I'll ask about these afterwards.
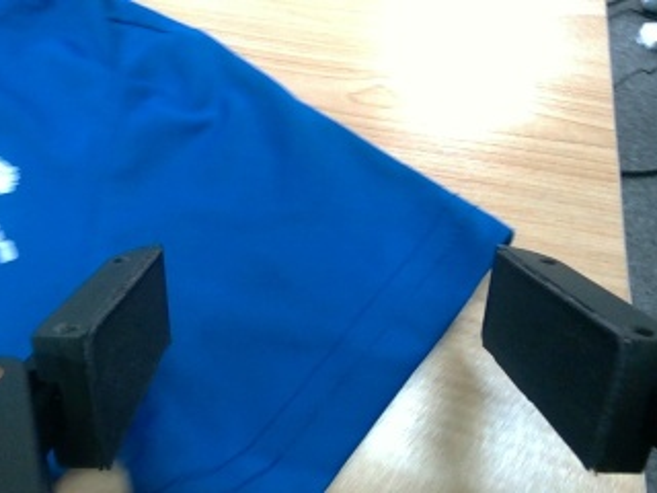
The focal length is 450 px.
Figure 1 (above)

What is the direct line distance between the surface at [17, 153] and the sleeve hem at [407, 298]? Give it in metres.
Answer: 0.134 m
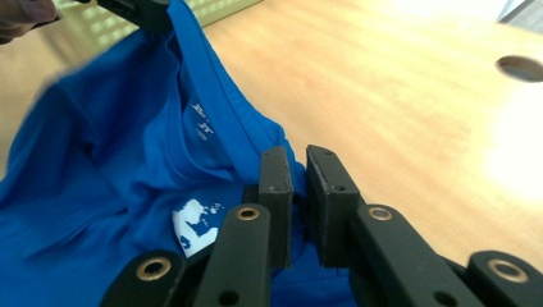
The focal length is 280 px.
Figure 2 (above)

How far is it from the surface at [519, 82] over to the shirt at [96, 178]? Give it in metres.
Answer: 0.428 m
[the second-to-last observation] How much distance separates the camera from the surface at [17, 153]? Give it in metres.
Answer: 0.139 m
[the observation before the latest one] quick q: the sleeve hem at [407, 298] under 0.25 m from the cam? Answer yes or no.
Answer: Yes
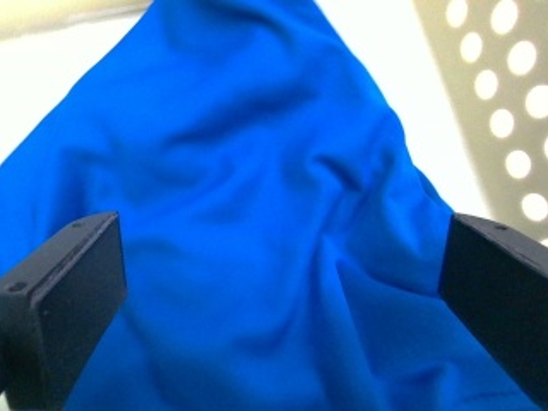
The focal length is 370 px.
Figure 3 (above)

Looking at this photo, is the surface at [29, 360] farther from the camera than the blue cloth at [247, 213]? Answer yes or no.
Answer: No
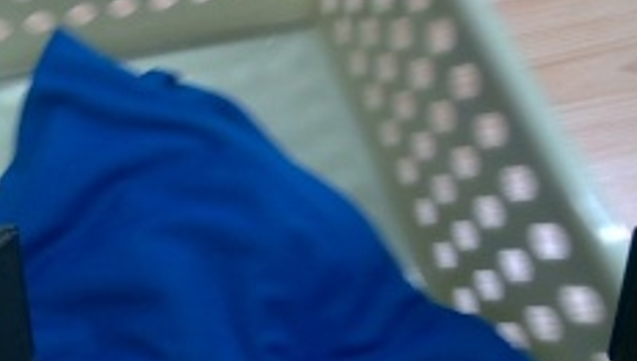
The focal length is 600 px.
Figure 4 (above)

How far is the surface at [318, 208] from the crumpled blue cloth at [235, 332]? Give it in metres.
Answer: 0.050 m
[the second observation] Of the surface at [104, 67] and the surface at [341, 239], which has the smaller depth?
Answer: The surface at [341, 239]
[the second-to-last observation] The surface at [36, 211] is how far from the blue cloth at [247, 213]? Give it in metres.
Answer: 0.070 m
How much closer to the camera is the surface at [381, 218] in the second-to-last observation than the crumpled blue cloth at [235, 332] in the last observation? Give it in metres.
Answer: 0.060 m
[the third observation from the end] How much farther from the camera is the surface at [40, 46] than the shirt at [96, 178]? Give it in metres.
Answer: 0.158 m
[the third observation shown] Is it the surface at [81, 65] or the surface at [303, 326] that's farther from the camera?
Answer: The surface at [81, 65]
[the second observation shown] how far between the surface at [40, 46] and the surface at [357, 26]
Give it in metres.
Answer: 0.452 m
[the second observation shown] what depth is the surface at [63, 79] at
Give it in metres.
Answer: 0.202 m
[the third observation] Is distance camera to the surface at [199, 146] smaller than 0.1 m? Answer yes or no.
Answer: No
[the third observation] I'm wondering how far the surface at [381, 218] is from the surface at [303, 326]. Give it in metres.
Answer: 0.044 m
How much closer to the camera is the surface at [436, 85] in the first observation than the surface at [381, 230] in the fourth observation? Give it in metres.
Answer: 0.045 m
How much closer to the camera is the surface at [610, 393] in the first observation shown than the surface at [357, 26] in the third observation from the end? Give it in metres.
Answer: 0.313 m
